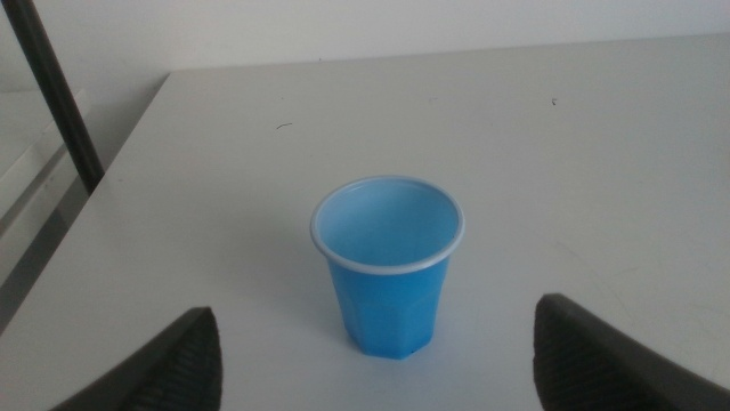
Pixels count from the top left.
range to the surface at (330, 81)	58.9 centimetres
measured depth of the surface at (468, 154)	44.4 centimetres
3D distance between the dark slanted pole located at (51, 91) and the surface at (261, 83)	23.5 centimetres
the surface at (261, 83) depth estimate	59.5 centimetres
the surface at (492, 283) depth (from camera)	32.0 centimetres
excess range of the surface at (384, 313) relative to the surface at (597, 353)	16.0 centimetres
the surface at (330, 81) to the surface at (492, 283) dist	35.0 centimetres
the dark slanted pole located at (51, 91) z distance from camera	40.2 centimetres
